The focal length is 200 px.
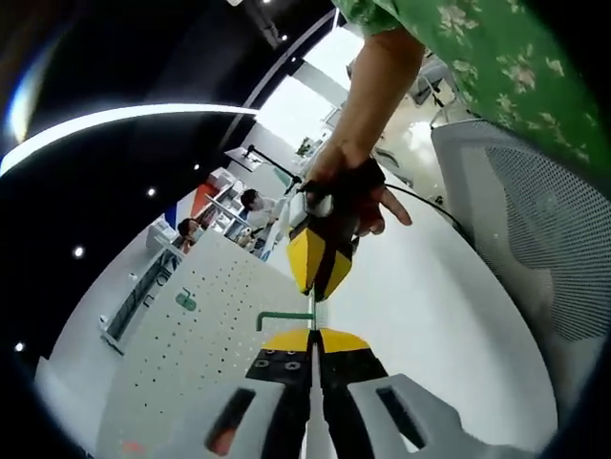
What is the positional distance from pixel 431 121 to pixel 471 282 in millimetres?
2484

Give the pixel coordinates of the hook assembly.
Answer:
(284,316)

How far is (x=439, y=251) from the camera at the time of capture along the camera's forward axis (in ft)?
1.017

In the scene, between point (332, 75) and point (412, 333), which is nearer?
point (412, 333)

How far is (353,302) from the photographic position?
0.438 meters

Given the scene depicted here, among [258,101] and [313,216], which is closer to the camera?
[313,216]

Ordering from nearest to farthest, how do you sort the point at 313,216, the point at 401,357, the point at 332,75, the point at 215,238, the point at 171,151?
the point at 313,216 → the point at 401,357 → the point at 215,238 → the point at 171,151 → the point at 332,75

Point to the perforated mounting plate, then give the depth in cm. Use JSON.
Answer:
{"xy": [181, 363], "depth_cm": 24.0}

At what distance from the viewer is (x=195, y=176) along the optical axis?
13.638 ft

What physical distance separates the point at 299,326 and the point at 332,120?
3.847m

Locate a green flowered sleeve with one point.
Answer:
(488, 48)

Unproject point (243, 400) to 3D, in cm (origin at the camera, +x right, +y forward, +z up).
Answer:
(-2.1, 4.5, -5.3)

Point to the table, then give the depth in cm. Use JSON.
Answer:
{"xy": [439, 316], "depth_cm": 24.2}

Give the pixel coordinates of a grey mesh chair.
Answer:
[543,239]

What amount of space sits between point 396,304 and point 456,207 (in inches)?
8.07

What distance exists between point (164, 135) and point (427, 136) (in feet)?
12.495

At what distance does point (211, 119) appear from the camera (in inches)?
132.83

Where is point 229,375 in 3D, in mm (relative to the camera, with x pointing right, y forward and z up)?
(-151, 285, -262)

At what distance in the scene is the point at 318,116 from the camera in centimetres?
477.7

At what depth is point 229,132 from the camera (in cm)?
435.3

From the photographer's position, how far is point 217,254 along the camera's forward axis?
0.477 m

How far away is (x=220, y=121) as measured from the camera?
3.805 meters
